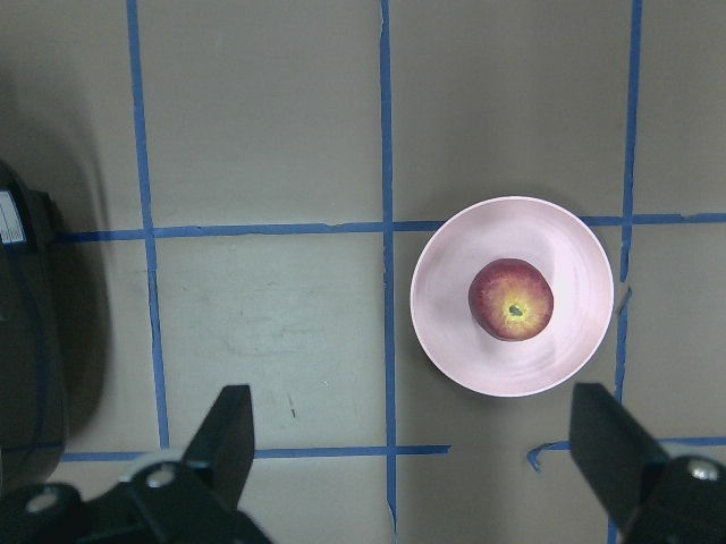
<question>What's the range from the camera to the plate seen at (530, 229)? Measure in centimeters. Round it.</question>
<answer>That's 52cm.</answer>
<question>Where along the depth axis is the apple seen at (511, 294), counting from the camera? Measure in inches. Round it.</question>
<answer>It's 18in away.</answer>
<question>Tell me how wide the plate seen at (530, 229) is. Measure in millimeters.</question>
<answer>Somewhere near 194mm.</answer>
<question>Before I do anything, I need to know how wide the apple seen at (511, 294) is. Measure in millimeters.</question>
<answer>Just about 74mm.</answer>
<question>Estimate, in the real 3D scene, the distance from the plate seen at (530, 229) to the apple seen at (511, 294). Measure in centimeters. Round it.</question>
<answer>The distance is about 9cm.</answer>
